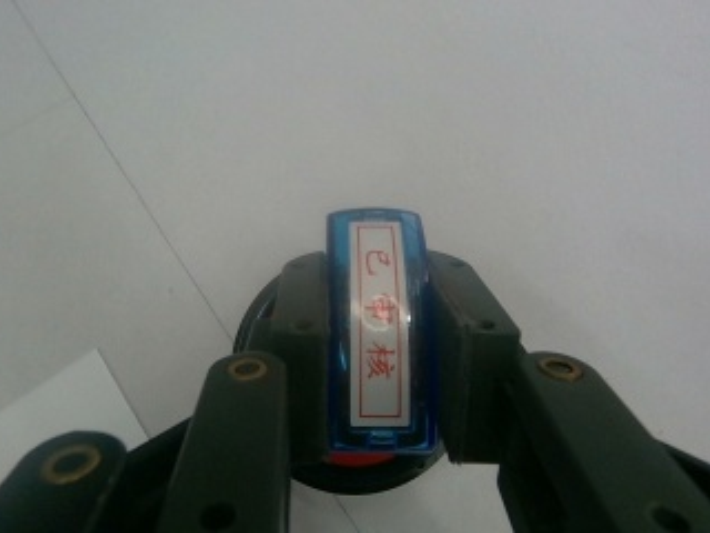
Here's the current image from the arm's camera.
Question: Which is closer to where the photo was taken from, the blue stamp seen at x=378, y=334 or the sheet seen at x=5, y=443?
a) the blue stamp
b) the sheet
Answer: a)

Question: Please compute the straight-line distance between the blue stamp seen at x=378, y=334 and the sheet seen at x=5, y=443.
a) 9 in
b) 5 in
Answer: b)

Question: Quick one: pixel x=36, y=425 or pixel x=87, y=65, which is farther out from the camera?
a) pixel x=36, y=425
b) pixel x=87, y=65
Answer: b)

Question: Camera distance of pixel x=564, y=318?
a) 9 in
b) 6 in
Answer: b)

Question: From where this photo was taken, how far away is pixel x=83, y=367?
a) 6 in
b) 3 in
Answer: a)

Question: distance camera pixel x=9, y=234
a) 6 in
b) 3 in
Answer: a)

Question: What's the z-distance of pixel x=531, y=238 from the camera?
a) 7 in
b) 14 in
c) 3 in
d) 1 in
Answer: a)

